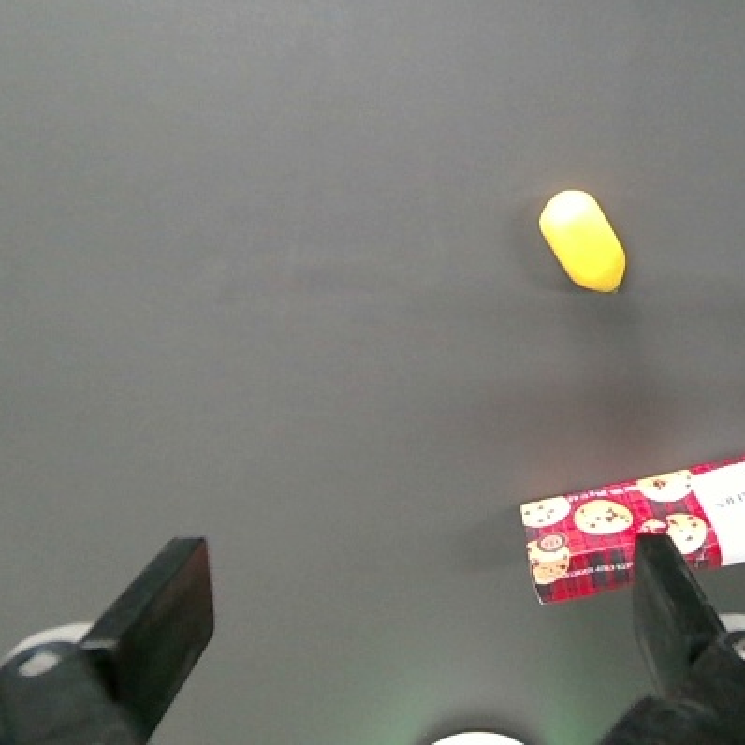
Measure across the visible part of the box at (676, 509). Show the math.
Real size ≈ 7.2 cm
Edge pixels: (669, 474), (687, 560)
Size in pixels = √((687 − 669)² + (560 − 474)²) = 88 px
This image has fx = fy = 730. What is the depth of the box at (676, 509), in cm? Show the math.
Depth = focal length × real size ÷ size in pixels = 730 × 7.2 ÷ 88 = 59.7 cm
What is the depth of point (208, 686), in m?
0.688
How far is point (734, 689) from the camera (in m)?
0.087
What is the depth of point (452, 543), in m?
0.641
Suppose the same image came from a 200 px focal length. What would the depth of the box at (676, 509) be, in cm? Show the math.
Depth = focal length × real size ÷ size in pixels = 200 × 7.2 ÷ 88 = 16.4 cm
